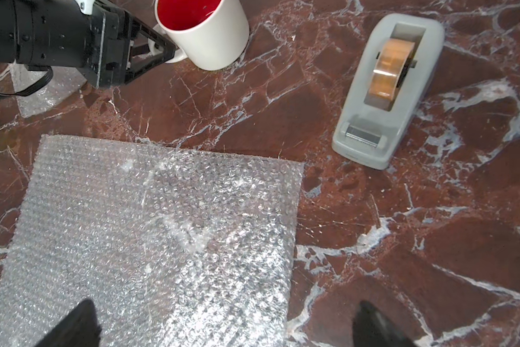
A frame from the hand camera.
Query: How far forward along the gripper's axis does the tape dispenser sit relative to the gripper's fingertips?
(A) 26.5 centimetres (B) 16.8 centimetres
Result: B
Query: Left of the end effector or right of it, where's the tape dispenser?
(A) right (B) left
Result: A
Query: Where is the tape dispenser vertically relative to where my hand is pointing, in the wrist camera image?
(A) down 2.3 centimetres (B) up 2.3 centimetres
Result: B
